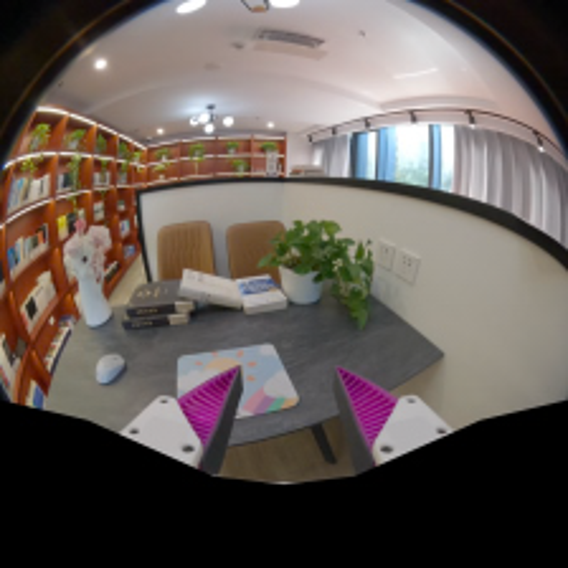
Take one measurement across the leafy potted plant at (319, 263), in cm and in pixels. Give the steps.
True span ≈ 33.3 cm
Edge pixels: (271, 245), (371, 283)
Span in the image = √((371 − 271)² + (283 − 245)²) = 107 px
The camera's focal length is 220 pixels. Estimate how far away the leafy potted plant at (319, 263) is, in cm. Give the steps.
Depth = focal length × true span ÷ span in the image = 220 × 33.3 ÷ 107 = 68.5 cm
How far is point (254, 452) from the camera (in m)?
0.87
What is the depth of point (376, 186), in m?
0.70
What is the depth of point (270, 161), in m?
1.56
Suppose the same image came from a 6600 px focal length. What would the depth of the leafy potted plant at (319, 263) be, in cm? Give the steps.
Depth = focal length × true span ÷ span in the image = 6600 × 33.3 ÷ 107 = 2054.0 cm
